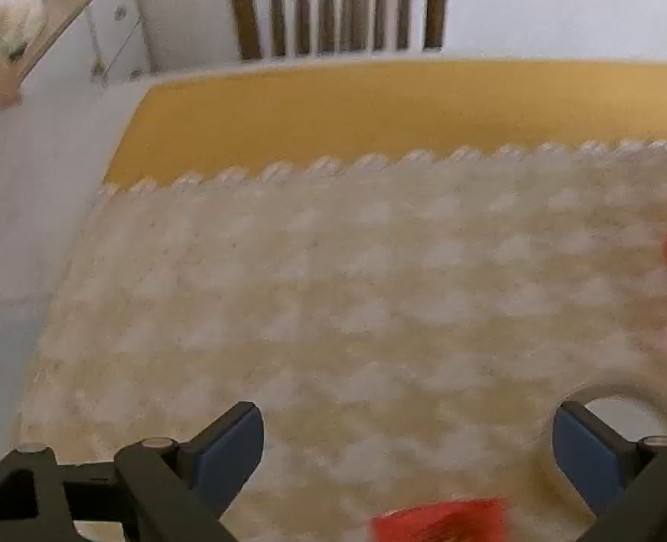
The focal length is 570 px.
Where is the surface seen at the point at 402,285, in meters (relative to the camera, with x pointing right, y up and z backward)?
(0.040, -0.008, -0.331)

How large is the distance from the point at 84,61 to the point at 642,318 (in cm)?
83.4

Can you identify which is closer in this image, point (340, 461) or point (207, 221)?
point (340, 461)

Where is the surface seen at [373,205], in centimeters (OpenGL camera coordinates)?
(2.7, 4.4, -38.4)

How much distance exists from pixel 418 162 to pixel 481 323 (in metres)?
0.155

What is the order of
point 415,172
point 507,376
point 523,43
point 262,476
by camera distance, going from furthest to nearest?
point 523,43 → point 415,172 → point 507,376 → point 262,476

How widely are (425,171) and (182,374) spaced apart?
0.730 ft

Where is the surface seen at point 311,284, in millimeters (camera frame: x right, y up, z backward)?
(-13, -8, -337)

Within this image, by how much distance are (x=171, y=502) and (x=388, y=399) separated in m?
0.207

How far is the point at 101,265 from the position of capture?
1.193ft

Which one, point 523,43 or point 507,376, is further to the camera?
point 523,43

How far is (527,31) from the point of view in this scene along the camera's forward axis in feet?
3.905

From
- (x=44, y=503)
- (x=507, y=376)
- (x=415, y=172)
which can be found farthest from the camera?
(x=415, y=172)

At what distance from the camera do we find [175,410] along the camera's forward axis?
282 millimetres

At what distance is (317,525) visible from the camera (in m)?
0.234

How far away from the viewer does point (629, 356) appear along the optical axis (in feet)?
0.917

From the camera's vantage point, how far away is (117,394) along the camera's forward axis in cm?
29.1

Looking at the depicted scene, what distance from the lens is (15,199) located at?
1.431ft

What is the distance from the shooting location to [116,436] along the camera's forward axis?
0.273 m

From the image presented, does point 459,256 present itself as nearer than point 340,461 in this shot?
No

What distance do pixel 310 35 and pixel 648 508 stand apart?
1216mm

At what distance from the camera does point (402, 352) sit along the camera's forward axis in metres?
0.297

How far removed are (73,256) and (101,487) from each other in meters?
0.322
